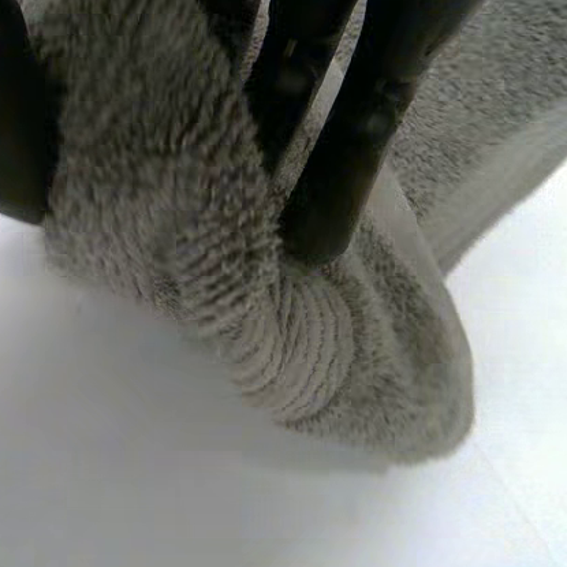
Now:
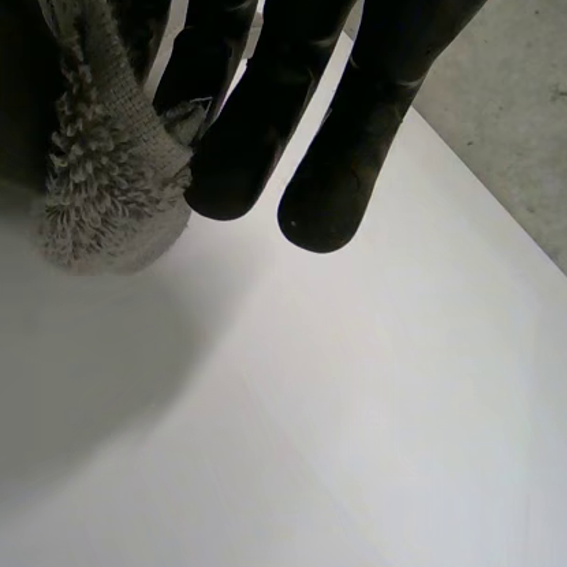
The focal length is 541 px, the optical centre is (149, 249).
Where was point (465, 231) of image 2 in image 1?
out of view
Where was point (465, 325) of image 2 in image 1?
out of view
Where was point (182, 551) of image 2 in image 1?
out of view
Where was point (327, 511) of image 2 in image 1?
out of view
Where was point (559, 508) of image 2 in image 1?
out of view
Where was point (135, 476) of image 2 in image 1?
out of view
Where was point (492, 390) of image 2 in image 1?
out of view
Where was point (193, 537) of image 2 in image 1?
out of view
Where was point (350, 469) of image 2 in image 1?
out of view
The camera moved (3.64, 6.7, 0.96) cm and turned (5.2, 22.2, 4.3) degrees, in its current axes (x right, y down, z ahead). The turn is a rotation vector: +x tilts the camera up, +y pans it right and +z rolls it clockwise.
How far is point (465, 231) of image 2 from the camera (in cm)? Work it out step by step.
In image 1: out of view, so can't triangulate
Estimated depth ≈ 43.0 cm
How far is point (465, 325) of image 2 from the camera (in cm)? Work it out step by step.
In image 1: out of view, so can't triangulate
Estimated depth ≈ 32.1 cm
